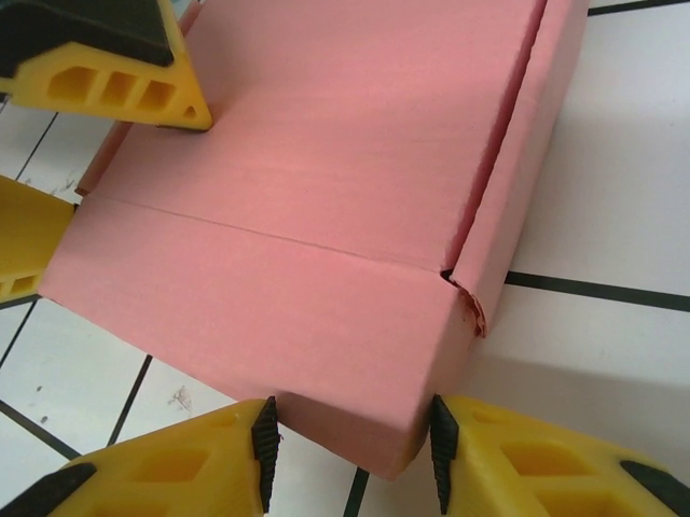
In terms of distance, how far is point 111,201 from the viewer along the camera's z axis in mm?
152

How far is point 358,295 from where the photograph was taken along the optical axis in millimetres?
93

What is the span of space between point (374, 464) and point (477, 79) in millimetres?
89

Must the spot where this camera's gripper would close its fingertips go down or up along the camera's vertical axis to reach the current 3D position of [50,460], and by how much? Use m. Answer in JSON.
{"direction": "down", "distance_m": 0.045}

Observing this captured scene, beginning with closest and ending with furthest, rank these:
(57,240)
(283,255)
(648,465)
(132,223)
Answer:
(648,465), (283,255), (132,223), (57,240)

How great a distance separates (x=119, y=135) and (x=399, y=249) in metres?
0.13

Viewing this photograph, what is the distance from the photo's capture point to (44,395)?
0.19 meters

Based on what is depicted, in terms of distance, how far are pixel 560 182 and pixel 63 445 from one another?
0.21 metres

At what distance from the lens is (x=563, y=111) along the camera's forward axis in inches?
5.27

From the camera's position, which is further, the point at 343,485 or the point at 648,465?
the point at 343,485

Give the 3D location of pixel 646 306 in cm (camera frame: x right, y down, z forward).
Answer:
(7.4, 1.1, 10.4)

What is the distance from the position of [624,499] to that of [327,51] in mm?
128

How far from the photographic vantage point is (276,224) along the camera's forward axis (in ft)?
0.36

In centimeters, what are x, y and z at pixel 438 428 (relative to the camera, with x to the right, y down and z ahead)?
(1.9, 3.4, 8.7)

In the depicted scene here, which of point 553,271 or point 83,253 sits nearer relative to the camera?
point 553,271

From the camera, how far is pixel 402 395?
0.08 meters

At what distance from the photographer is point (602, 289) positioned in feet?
0.36

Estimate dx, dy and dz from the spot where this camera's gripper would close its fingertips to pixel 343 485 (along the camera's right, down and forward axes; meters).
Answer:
(-0.002, 0.027, 0.024)

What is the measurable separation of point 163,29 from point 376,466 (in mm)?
117

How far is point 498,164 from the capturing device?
0.09 meters

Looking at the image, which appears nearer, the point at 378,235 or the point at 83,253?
the point at 378,235

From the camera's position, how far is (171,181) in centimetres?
13.8

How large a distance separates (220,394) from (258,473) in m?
0.07

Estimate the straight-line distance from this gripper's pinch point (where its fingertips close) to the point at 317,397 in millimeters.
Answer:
10

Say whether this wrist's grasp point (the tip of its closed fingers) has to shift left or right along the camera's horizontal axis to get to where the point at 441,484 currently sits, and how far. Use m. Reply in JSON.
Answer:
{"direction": "right", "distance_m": 0.018}

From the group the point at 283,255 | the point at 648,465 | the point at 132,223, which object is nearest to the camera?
the point at 648,465

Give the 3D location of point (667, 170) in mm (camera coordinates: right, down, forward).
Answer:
(87, -25, 114)
